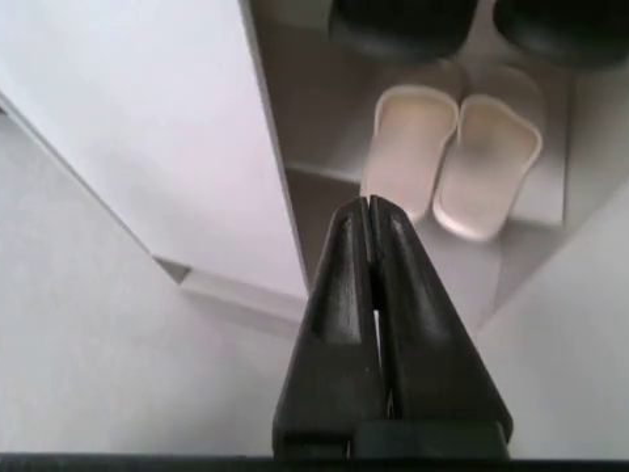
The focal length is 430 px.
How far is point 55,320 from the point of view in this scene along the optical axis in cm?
85.6

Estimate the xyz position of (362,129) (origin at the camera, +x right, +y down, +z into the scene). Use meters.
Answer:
(0.058, -0.130, 0.521)

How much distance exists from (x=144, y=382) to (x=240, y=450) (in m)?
0.213

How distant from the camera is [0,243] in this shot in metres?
0.966

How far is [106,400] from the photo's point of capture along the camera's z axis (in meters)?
0.770

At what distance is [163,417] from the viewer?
2.445 ft

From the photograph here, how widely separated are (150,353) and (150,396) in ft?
0.250

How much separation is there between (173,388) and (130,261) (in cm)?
29.0

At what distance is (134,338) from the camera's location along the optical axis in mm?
817

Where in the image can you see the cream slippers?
(454,156)

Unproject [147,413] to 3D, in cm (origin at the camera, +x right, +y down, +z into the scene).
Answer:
(-28.6, 30.5, 75.2)

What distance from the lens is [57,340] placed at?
0.834m

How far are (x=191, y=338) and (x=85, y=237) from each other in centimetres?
35.8

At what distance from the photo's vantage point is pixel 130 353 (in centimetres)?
80.4

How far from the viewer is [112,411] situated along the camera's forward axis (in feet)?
2.499
